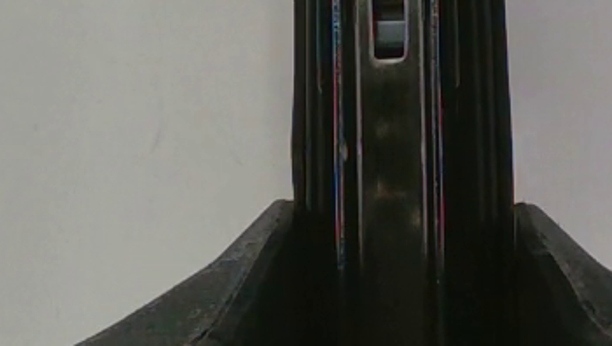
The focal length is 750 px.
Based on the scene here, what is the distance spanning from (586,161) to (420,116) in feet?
0.353

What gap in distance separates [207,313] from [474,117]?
5.5 centimetres

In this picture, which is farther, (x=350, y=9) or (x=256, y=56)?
(x=256, y=56)

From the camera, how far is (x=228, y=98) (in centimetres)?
20.7

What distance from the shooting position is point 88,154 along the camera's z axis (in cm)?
20.9

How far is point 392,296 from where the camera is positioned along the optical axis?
116 mm

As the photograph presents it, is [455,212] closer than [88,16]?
Yes

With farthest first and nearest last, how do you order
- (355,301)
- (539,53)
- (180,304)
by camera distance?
(539,53) → (355,301) → (180,304)

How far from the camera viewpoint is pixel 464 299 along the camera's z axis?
0.391 ft

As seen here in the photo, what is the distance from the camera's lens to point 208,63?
0.677ft

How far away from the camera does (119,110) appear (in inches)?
8.18

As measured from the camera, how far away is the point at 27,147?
0.686 feet

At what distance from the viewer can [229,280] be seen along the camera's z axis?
10.4 centimetres

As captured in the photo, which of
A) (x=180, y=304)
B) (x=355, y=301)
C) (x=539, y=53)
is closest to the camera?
(x=180, y=304)

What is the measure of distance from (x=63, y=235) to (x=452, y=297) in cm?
12.6

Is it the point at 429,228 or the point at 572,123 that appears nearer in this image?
the point at 429,228

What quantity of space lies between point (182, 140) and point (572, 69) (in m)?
0.110

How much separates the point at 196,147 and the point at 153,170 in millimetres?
13

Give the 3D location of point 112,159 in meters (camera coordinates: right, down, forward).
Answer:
(-0.050, -0.004, 0.209)

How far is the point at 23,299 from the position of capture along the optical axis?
0.695 ft

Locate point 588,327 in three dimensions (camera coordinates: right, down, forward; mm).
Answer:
(32, 18, 83)

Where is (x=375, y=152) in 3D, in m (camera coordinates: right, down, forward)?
(0.011, -0.003, 0.119)

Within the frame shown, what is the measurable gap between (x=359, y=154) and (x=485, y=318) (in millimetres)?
34
